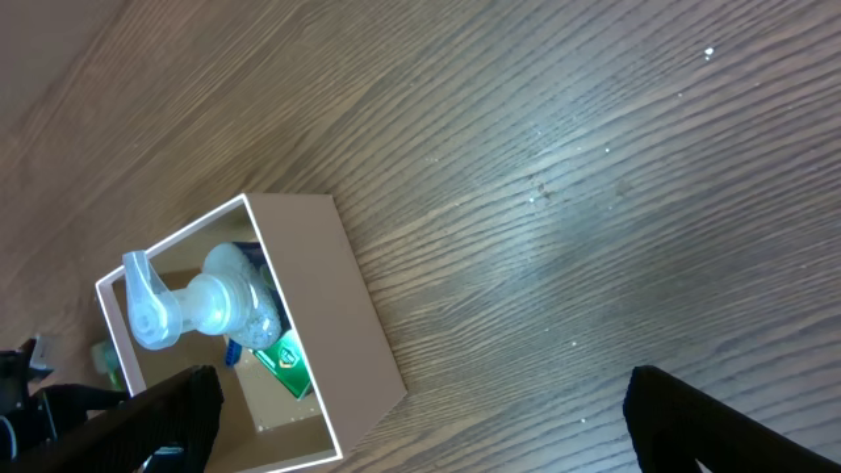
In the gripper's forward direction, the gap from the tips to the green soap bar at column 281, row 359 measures 8.8 inches.
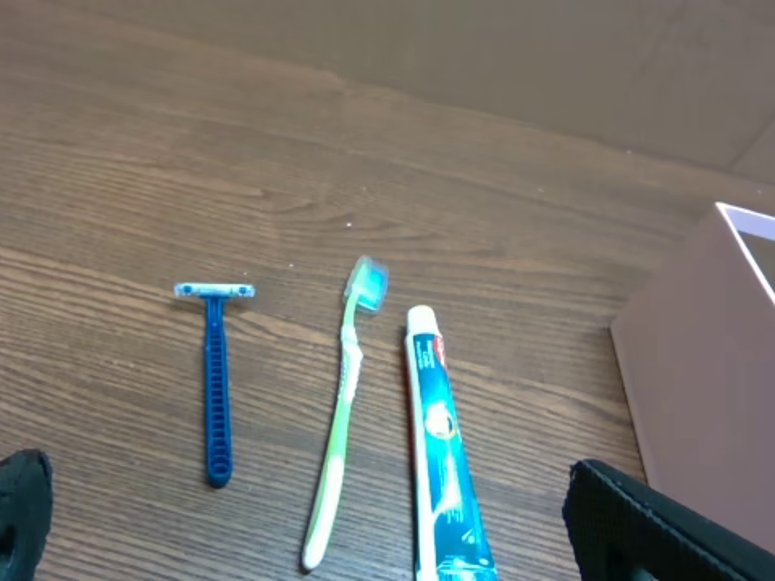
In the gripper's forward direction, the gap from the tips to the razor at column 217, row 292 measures 7.5 inches.
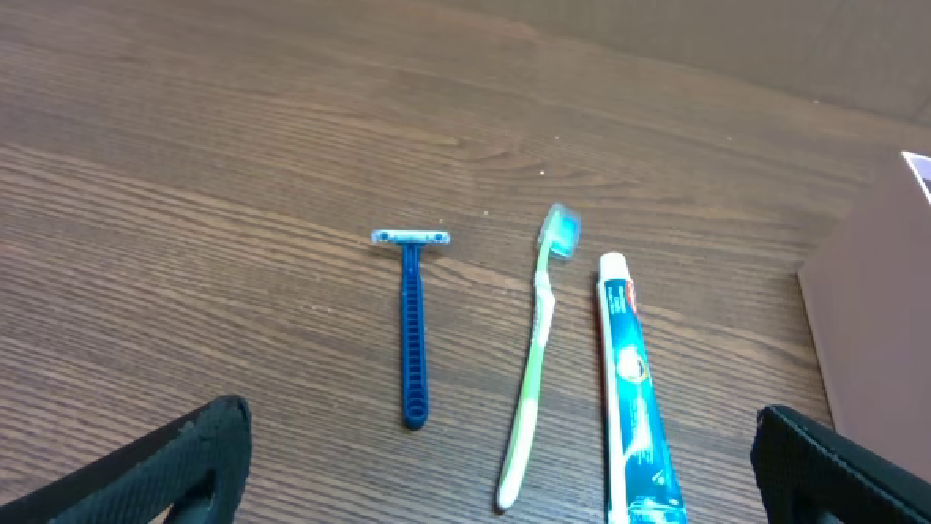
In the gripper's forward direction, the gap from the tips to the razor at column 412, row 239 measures 7.6 inches.
